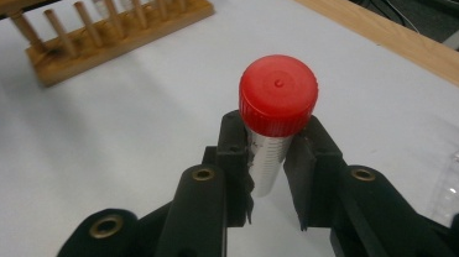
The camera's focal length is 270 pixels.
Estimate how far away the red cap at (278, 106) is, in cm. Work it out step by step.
Actual size: about 2.2 cm
Opposite edges: (278, 56), (278, 136)
Apparent size = 136 - 56 = 80 px
Distance = focal length * actual size / apparent size = 270 * 2.2 / 80 = 7.4 cm
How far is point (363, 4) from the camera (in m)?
1.541
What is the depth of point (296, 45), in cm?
35.2
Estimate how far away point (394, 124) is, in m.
0.273
